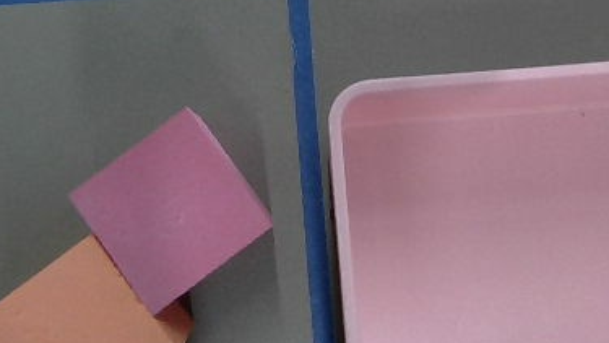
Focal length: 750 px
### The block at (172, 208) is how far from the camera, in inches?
11.3 inches

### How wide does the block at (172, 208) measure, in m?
0.059 meters

